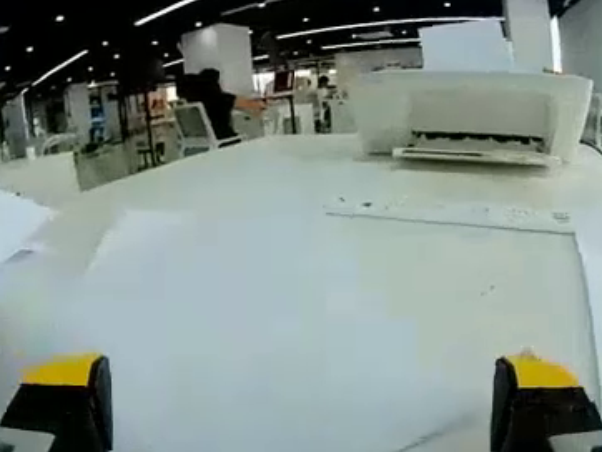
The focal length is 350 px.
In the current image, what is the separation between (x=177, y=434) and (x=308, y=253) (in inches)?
6.60

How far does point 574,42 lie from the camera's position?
3.854 metres

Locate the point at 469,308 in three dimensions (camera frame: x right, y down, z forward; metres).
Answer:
(0.092, 0.046, 0.172)

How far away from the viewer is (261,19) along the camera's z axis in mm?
5073

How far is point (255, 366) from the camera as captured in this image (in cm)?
15.1

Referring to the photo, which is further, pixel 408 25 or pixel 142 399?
pixel 408 25

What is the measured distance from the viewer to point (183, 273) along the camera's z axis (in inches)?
9.57

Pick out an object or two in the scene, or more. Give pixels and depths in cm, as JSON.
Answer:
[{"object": "white printer", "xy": [474, 113], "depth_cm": 50.9}]

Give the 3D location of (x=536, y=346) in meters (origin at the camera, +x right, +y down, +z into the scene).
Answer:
(0.111, 0.059, 0.132)

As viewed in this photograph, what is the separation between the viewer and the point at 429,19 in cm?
499.4

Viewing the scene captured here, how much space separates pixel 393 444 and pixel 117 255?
0.883 ft

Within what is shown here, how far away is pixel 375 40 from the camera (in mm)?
5034

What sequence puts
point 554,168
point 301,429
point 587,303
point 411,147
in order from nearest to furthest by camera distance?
1. point 301,429
2. point 587,303
3. point 554,168
4. point 411,147

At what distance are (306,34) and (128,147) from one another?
3299 mm

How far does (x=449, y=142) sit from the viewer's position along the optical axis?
55.6 centimetres

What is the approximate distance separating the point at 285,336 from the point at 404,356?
6.0 cm

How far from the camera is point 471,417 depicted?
4.20 inches

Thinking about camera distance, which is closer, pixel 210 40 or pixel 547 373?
pixel 547 373
